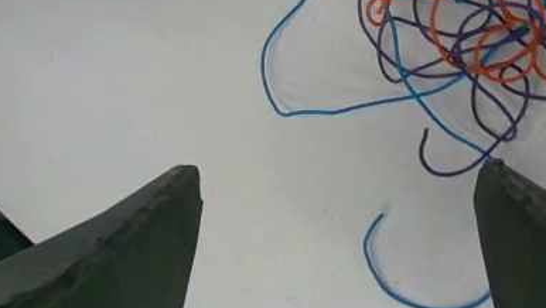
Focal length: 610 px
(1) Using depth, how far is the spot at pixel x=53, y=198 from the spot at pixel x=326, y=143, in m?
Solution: Close to 0.194 m.
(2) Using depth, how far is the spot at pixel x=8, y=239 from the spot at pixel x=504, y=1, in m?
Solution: Close to 0.342 m.
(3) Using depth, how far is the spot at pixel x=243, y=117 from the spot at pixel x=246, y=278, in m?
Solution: Close to 0.086 m.
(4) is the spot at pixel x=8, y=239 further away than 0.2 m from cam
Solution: Yes
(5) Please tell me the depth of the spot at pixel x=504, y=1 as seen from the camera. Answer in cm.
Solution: Depth: 26.3 cm.
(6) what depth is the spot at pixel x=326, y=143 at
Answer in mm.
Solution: Roughly 309 mm from the viewpoint.
